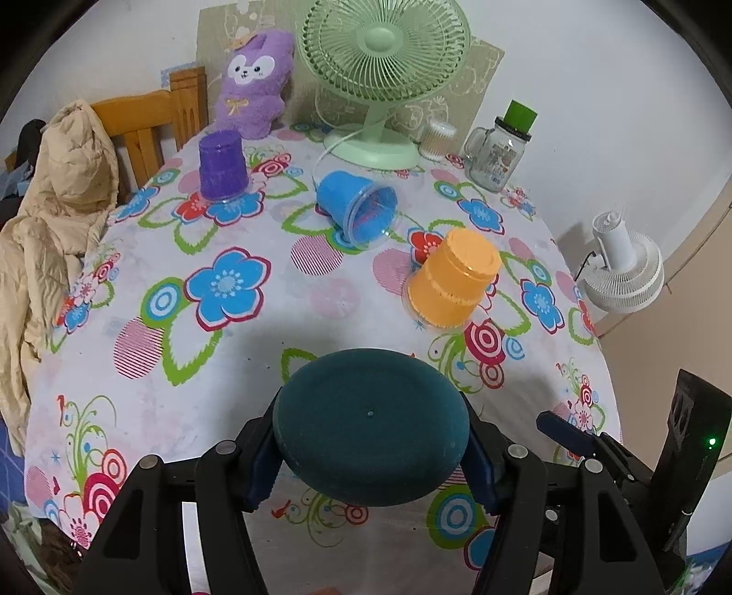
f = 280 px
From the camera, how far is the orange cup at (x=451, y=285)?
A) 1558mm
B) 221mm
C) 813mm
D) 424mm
B)
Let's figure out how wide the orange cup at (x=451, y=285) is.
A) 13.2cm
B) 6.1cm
B)
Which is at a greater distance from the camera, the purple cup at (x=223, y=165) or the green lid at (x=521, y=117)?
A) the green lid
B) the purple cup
A)
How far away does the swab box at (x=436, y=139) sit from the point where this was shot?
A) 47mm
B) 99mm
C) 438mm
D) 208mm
C)
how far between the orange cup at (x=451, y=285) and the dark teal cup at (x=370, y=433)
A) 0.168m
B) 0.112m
A)
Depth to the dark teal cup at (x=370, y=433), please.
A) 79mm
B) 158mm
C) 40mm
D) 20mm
A)
